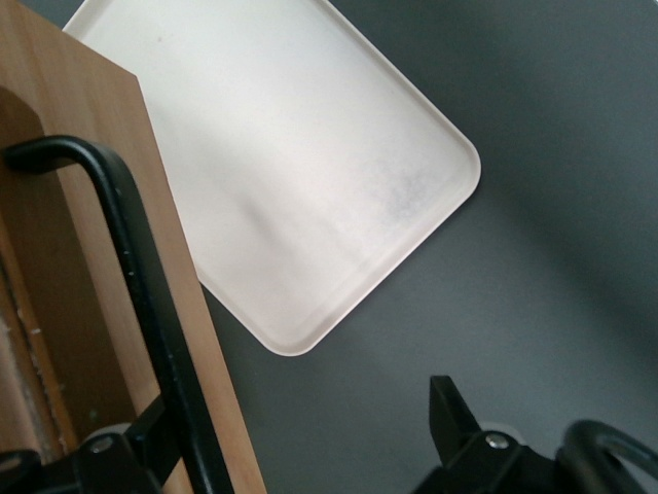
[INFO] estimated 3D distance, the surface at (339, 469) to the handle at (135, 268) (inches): 14.6
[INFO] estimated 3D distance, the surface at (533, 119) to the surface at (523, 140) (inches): 0.8
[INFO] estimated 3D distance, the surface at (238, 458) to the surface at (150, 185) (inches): 5.6
